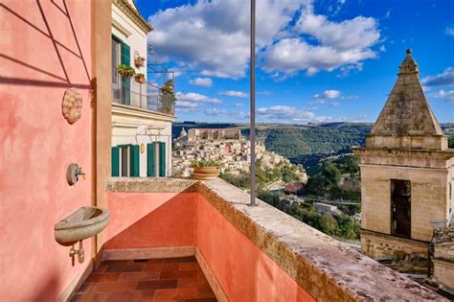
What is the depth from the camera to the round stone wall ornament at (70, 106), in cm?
269.3
